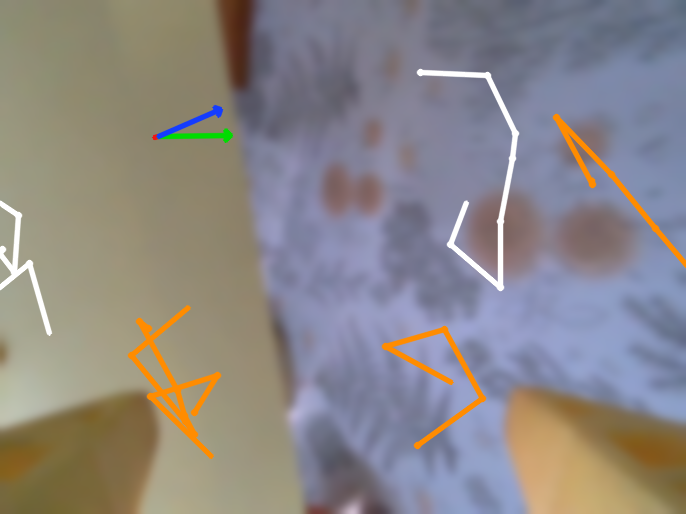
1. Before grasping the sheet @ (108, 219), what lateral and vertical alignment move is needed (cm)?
6.2 left, 2.5 up
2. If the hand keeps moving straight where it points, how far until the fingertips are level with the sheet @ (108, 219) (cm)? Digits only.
4.6
